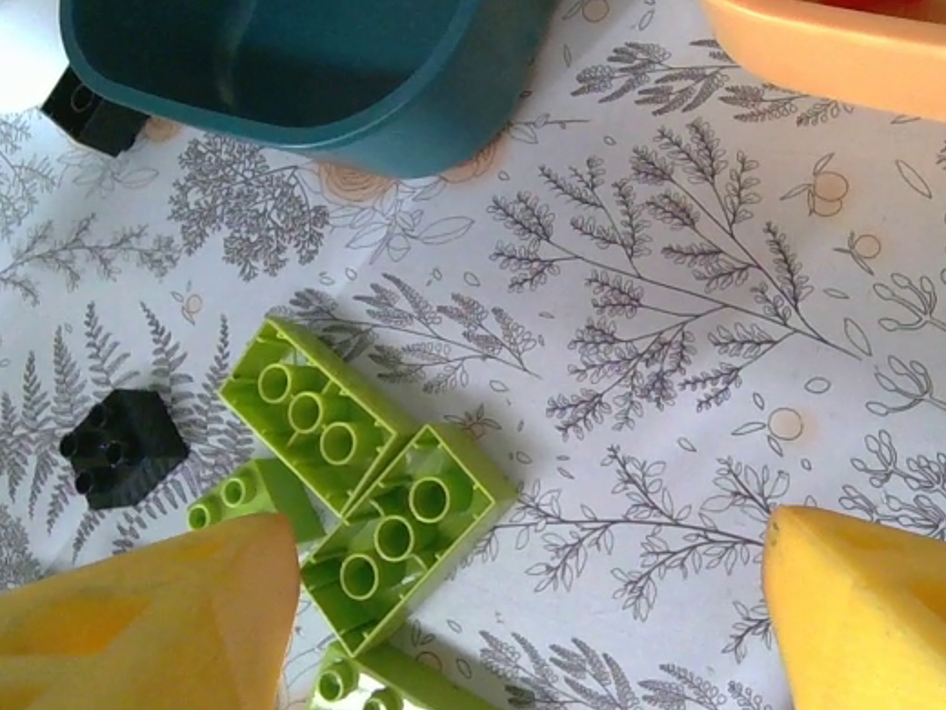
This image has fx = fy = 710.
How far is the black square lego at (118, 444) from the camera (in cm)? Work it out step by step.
Physical size: about 3.7 cm
Edge pixels: (93, 407), (151, 491)
Apparent size = sqrt((151 - 93)^2 + (491 - 407)^2) = 102 px
Distance from the camera = focal length * physical size / apparent size = 710 * 3.7 / 102 = 25.8 cm
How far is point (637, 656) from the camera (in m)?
0.20
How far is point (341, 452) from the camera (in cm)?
22.2
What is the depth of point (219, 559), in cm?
7.6
